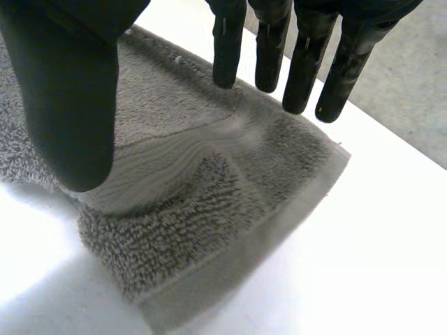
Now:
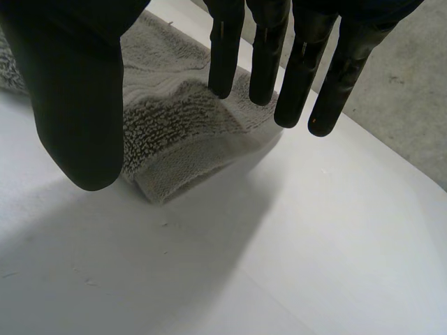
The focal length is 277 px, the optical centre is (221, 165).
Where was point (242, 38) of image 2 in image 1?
[283, 55]
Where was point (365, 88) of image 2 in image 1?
[425, 109]
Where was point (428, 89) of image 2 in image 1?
out of view
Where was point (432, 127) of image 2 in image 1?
out of view
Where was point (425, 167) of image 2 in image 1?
out of view
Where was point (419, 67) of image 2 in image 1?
out of view
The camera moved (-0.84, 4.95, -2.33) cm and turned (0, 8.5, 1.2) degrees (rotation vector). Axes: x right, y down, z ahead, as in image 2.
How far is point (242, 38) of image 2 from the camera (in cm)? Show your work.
Match in image 1: (283, 55)
Lens distortion: small
With the camera's turn undone = (283, 55) rotated by (0, -8.5, -1.2) degrees = (239, 56)
Shift in y = 56 − 38 = 18 px
Pixels from centre = 56 − 165 = -109 px
Depth = (focal length × move down − pixels from centre × move ahead) ÷ shift = (277 × 4.95 − (-109) × (-2.33)) ÷ 18 = (1371.15 − 253.97) ÷ 18 = 1117.18 ÷ 18 = 62.1 cm
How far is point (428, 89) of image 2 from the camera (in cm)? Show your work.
Match in image 1: out of view, so can't triangulate
Depth ≈ 52.2 cm
